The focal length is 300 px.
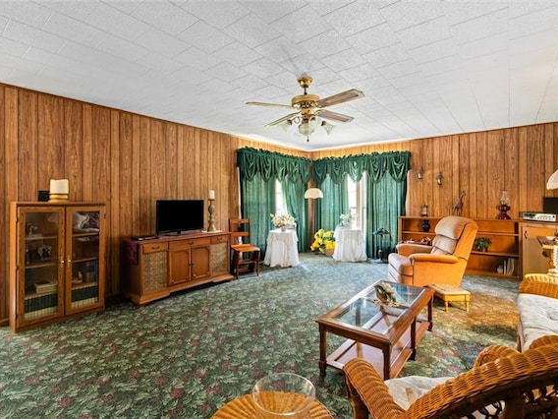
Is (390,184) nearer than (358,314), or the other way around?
(358,314)

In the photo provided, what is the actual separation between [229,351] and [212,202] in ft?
9.96

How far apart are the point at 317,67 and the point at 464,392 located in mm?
2807

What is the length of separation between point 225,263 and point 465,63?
4.13 m

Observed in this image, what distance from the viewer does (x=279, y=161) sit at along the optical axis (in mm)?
6746

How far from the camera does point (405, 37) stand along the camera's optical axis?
238 centimetres

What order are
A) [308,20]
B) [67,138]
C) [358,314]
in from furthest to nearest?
[67,138] > [358,314] > [308,20]

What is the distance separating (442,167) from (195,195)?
15.9 feet

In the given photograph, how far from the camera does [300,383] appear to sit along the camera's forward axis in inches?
53.0

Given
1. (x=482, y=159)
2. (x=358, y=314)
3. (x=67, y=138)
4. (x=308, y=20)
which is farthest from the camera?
(x=482, y=159)

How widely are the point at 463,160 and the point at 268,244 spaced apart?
4144 mm

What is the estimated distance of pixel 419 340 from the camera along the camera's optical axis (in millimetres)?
2761

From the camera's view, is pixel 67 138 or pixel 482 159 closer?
pixel 67 138

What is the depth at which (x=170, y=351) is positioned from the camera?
2.65m

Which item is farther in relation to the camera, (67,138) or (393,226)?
(393,226)

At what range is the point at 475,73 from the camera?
3029 mm

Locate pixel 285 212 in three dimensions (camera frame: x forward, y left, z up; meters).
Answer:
(6.95, -0.15, -0.08)

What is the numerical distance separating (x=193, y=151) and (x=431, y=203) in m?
4.83

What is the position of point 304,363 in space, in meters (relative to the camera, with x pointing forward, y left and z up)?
(2.44, -0.20, -1.25)

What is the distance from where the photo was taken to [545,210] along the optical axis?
4.92 metres

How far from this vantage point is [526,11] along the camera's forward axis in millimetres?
2031

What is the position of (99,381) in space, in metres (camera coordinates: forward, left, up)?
(2.22, 1.33, -1.27)

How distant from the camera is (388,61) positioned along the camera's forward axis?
2.79m
